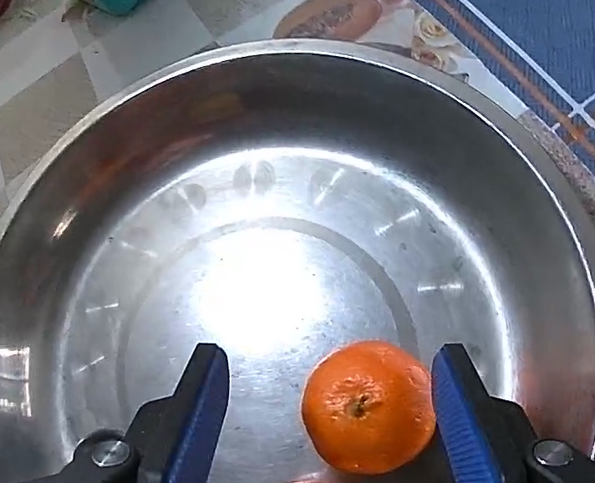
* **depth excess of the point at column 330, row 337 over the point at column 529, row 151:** 31 millimeters
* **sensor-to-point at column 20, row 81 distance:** 269 millimeters
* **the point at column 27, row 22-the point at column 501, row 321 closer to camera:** The point at column 501, row 321
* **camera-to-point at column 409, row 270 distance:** 177 millimeters
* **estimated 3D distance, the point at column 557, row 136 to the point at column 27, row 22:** 331 millimeters
